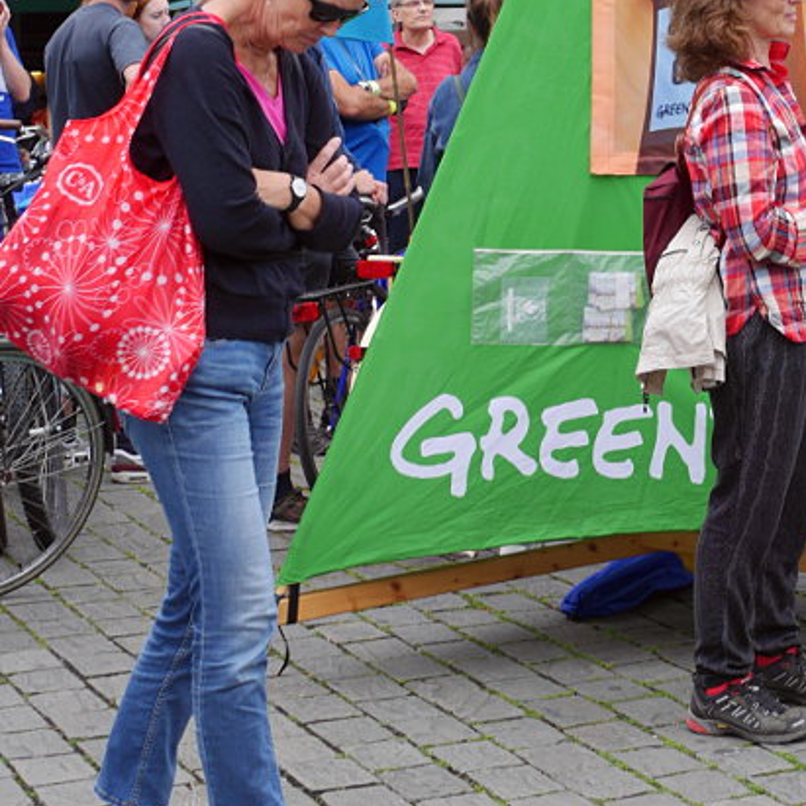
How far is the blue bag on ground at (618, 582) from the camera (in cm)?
663.7
